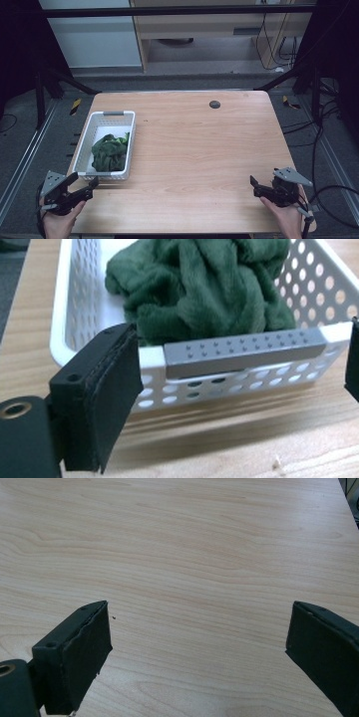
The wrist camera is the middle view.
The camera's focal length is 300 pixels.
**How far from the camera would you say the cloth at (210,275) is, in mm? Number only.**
178

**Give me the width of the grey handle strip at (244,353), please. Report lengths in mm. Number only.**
17

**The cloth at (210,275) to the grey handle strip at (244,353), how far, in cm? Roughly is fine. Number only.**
6

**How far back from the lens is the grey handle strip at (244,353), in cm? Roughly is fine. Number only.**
14

